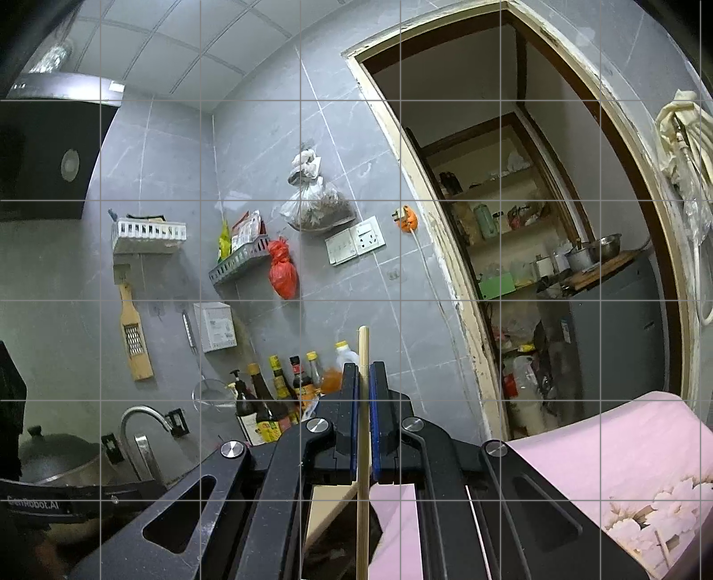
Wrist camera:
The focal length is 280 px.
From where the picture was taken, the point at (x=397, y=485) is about 39 cm away.
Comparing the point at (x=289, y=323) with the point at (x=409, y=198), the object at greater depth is the point at (x=289, y=323).
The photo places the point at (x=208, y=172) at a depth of 101 cm.
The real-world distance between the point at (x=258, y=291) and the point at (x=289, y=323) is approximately 18 cm.
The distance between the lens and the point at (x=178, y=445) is 60 cm.
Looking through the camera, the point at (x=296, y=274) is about 84 cm away.
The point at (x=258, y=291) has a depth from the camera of 95 cm.
